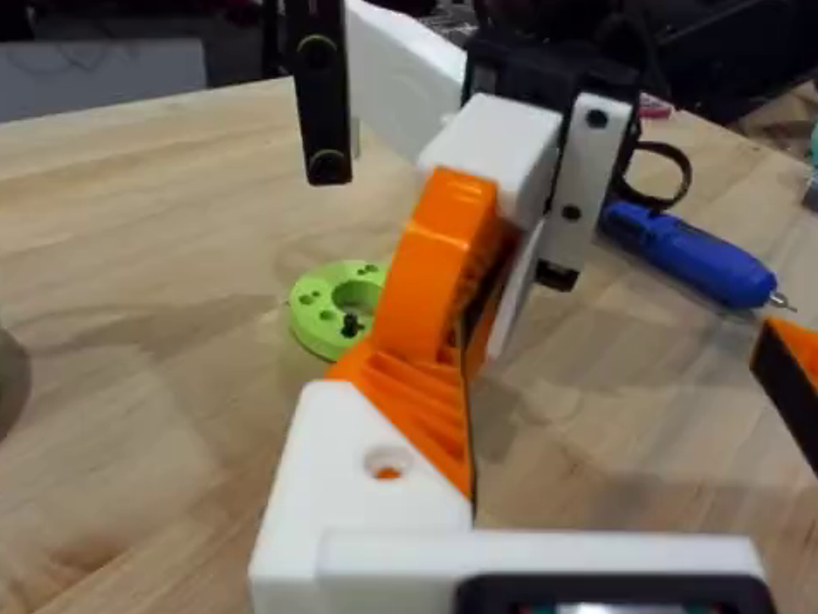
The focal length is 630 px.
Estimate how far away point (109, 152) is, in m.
0.515
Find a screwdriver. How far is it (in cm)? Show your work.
Position in the image: (702, 260)
Opposite edges: (688, 283), (711, 237)
Size in pixels = √((711 − 688)² + (283 − 237)²) = 51 px
Physical size ≈ 4.3 cm
Distance from the camera = focal length × physical size / size in pixels = 630 × 4.3 / 51 = 53.1 cm
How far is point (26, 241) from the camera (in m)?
0.411
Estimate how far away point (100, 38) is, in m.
1.328
